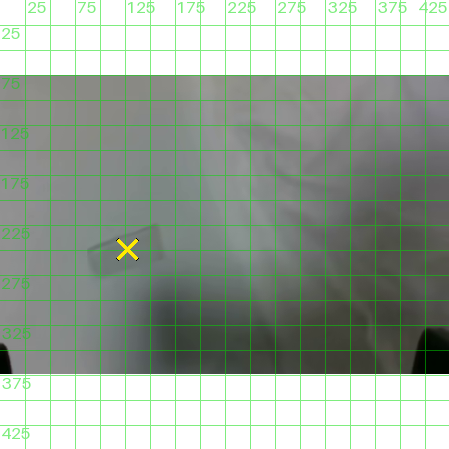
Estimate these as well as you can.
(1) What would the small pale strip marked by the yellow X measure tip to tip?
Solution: It measures roughly 3.2 centimeters.
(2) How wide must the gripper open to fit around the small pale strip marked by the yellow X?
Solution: My estimate is 1.5 centimeters.
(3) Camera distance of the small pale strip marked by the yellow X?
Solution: The small pale strip marked by the yellow X sits about 21.0 centimeters away.
